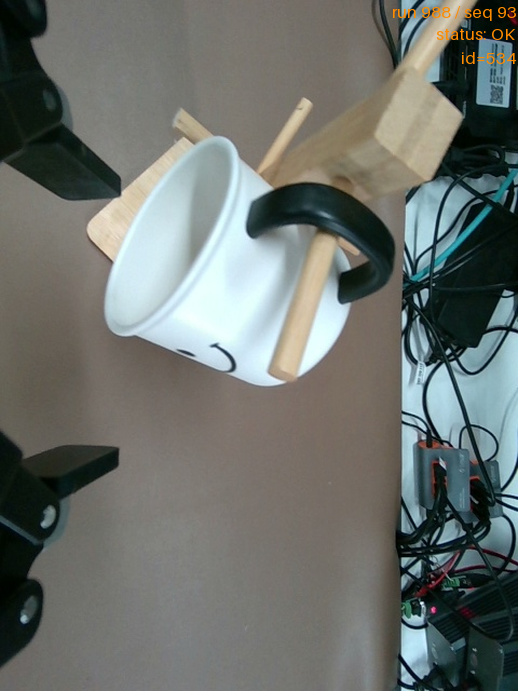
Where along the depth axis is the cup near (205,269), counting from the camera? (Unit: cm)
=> 15.2 centimetres
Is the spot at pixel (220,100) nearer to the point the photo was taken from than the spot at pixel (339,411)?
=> yep
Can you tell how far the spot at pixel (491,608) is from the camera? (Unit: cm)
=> 61.7 centimetres
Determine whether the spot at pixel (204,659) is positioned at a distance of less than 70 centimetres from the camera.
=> yep
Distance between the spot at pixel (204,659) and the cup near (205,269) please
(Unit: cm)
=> 55.9 centimetres
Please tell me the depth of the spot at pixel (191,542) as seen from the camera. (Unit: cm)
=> 49.4 centimetres
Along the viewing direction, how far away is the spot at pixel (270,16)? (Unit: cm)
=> 44.5 centimetres
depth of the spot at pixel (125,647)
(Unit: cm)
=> 48.4 centimetres
